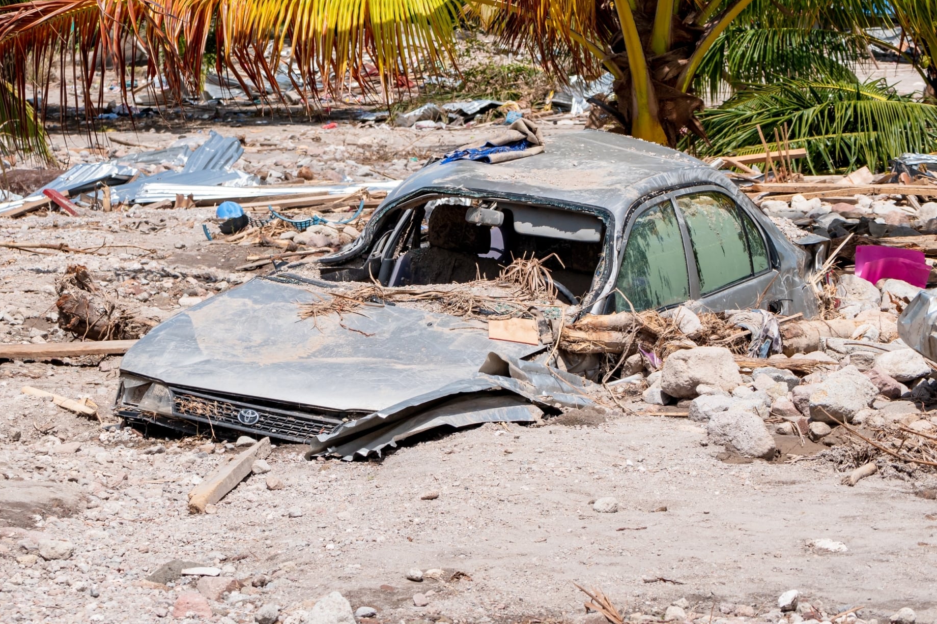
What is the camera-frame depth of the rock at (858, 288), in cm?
1577.3
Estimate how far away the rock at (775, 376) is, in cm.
1114.8
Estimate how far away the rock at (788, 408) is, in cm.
1022.7
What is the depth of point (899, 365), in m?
10.85
